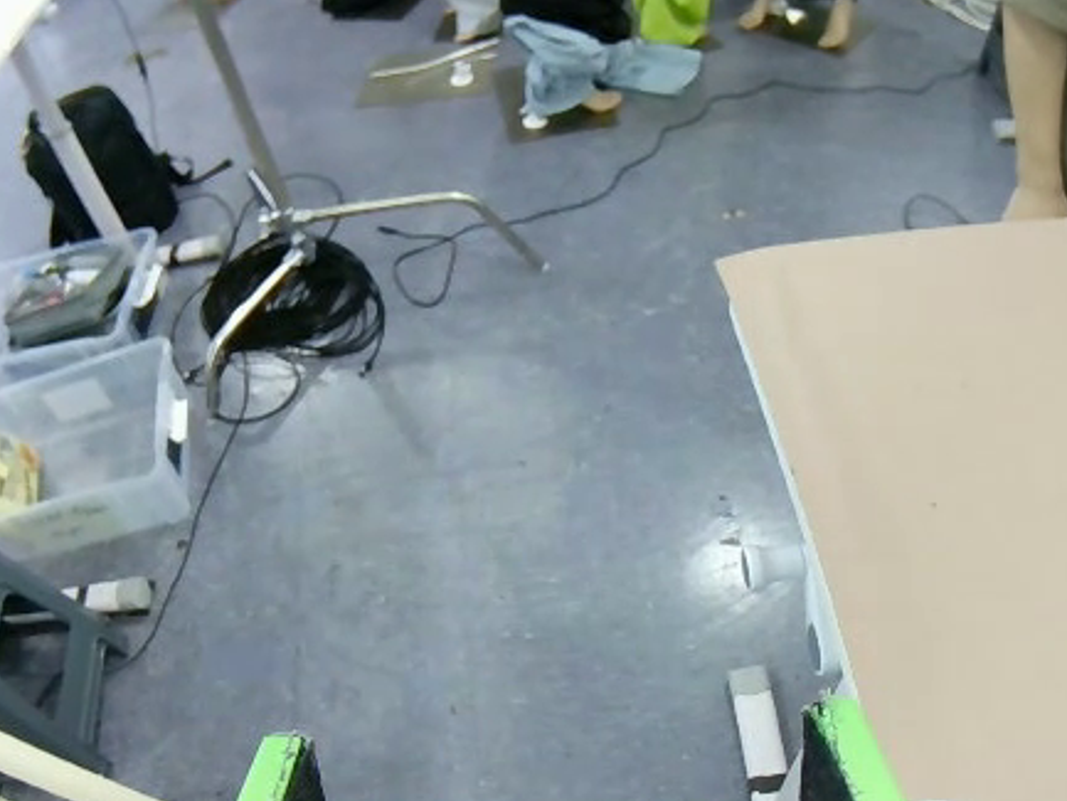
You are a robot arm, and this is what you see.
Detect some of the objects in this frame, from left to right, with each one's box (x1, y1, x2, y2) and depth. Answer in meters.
1. black backpack: [22, 86, 190, 246]; 2.084 m
2. black cable coil: [200, 234, 384, 370]; 1.889 m
3. blue denim cloth: [505, 15, 702, 116]; 2.020 m

